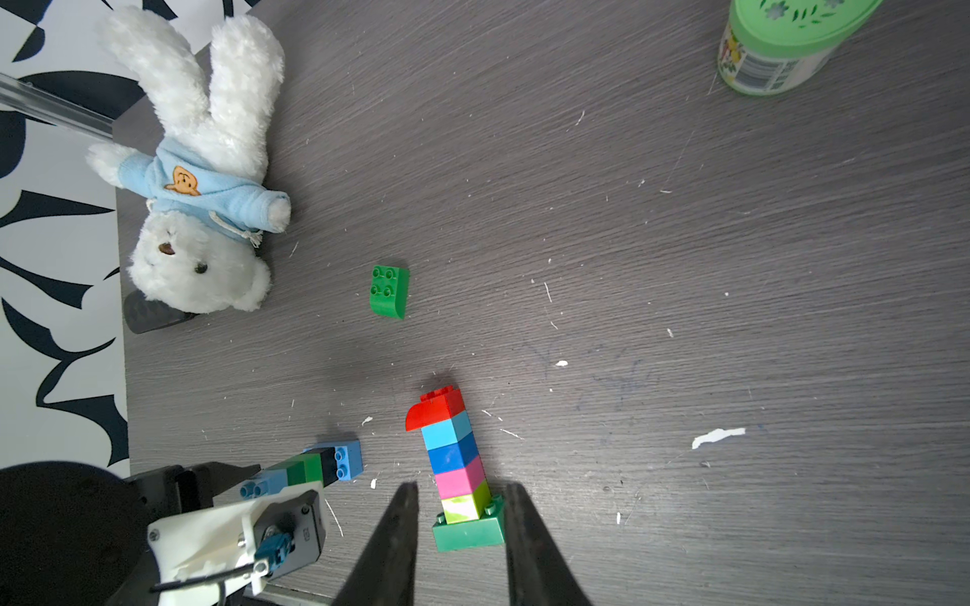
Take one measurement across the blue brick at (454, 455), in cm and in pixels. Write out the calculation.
True span ~ 4.2 cm
Edges: (431, 466), (476, 446)
Span in the image = sqrt((476 - 431)**2 + (466 - 446)**2) = 49 px
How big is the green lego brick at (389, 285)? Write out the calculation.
True span ~ 4.5 cm
Edges: (386, 315), (391, 267)
Span in the image = sqrt((391 - 386)**2 + (315 - 267)**2) = 48 px
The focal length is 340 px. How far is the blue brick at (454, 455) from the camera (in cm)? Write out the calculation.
Depth = focal length * true span / span in the image = 340 * 4.2 / 49 = 29.1 cm
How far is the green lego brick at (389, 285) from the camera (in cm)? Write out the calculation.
Depth = focal length * true span / span in the image = 340 * 4.5 / 48 = 31.9 cm
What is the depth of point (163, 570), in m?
0.190
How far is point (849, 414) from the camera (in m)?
0.208
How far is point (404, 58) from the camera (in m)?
0.360
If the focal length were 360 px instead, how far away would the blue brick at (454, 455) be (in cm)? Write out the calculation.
Depth = focal length * true span / span in the image = 360 * 4.2 / 49 = 30.9 cm
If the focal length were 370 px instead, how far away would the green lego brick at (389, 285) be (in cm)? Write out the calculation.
Depth = focal length * true span / span in the image = 370 * 4.5 / 48 = 34.7 cm
